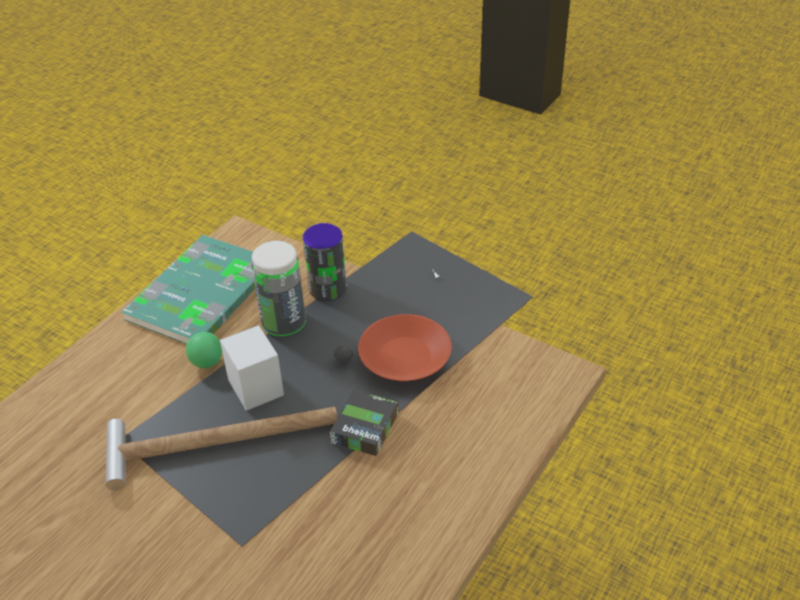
<question>What is the distance between the camera and the jar at (278, 288)?</question>
<answer>1.48 metres.</answer>
<question>So how far away from us is the ball at (204, 350) in this picture?</question>
<answer>1.47 metres.</answer>
<question>closest to cam between the hammer at (200, 439) and pixel (214, 268)?</question>
<answer>The hammer at (200, 439).</answer>
